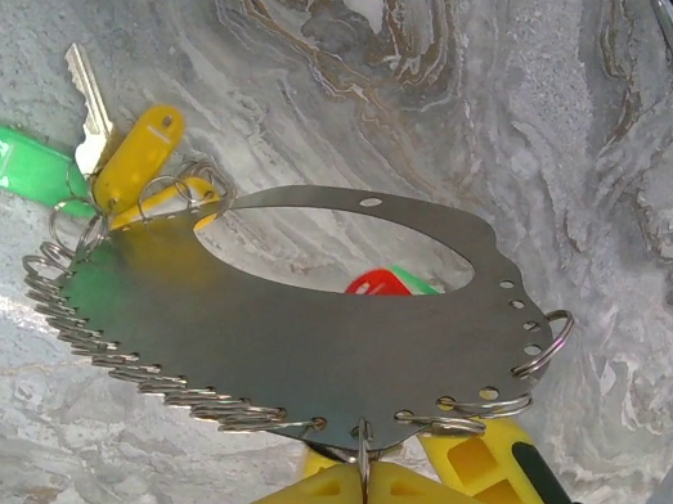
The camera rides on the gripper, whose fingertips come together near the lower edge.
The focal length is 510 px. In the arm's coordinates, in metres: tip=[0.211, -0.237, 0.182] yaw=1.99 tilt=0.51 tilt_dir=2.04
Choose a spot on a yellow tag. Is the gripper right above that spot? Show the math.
Yellow tag: at (155, 136)
Where the gripper would land: (178, 246)
Error right in the picture ≈ -0.004 m
Error up in the picture ≈ 0.049 m
Picture right, in the arm's axes = (cos(yaw), sin(yaw)) = (cos(1.99), sin(1.99)) = (-0.407, 0.913)
Picture up, in the arm's axes = (-sin(yaw), cos(yaw)) = (-0.913, -0.407)
Move = error right × picture right + error up × picture up = -0.004 × (-0.407, 0.913) + 0.049 × (-0.913, -0.407) = (-0.043, -0.024) m
New position = tip + move = (0.211, -0.237) + (-0.043, -0.024) = (0.168, -0.261) m
Distance to move = √((-0.043)² + (-0.024)²) = 0.049 m
Lined up (within 0.02 m)? 0.049 ≥ 0.02, so no
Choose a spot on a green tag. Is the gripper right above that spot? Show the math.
Green tag: at (5, 158)
Where the gripper would land: (178, 246)
Error right in the picture ≈ -0.057 m
Error up in the picture ≈ 0.044 m
Picture right, in the arm's axes = (cos(yaw), sin(yaw)) = (cos(1.99), sin(1.99)) = (-0.407, 0.913)
Picture up, in the arm's axes = (-sin(yaw), cos(yaw)) = (-0.913, -0.407)
Move = error right × picture right + error up × picture up = -0.057 × (-0.407, 0.913) + 0.044 × (-0.913, -0.407) = (-0.017, -0.070) m
New position = tip + move = (0.211, -0.237) + (-0.017, -0.070) = (0.194, -0.307) m
Distance to move = √((-0.017)² + (-0.070)²) = 0.072 m
Lined up (within 0.02 m)? 0.072 ≥ 0.02, so no
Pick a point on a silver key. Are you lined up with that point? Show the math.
Silver key: at (92, 152)
Where the gripper would land: (178, 246)
Error right in the picture ≈ -0.028 m
Error up in the picture ≈ 0.043 m
Picture right, in the arm's axes = (cos(yaw), sin(yaw)) = (cos(1.99), sin(1.99)) = (-0.407, 0.913)
Picture up, in the arm's axes = (-sin(yaw), cos(yaw)) = (-0.913, -0.407)
Move = error right × picture right + error up × picture up = -0.028 × (-0.407, 0.913) + 0.043 × (-0.913, -0.407) = (-0.028, -0.043) m
New position = tip + move = (0.211, -0.237) + (-0.028, -0.043) = (0.183, -0.280) m
Distance to move = √((-0.028)² + (-0.043)²) = 0.051 m
Lined up (within 0.02 m)? 0.051 ≥ 0.02, so no
